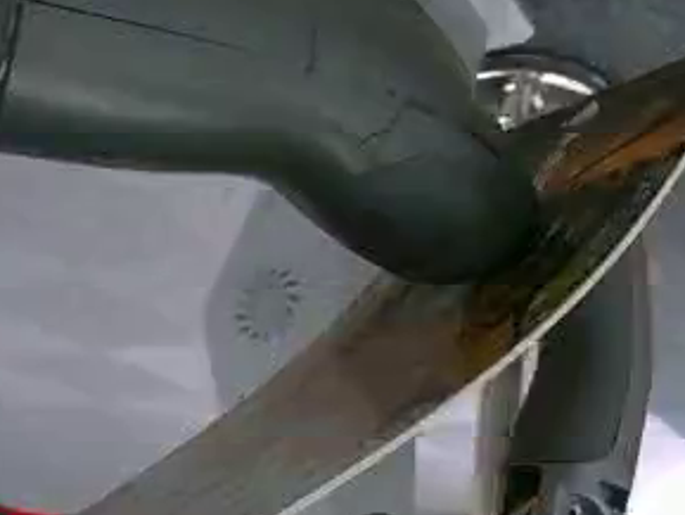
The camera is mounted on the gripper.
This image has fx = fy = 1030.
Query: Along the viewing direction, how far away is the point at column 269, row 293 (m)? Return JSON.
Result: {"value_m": 1.22}
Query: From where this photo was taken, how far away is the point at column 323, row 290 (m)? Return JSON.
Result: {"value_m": 1.18}
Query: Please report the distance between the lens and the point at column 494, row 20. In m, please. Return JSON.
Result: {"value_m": 1.46}
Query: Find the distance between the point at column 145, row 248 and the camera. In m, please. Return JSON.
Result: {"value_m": 2.45}
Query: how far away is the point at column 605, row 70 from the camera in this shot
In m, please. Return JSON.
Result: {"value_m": 1.56}
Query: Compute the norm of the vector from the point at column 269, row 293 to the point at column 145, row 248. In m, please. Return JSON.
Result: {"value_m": 1.28}
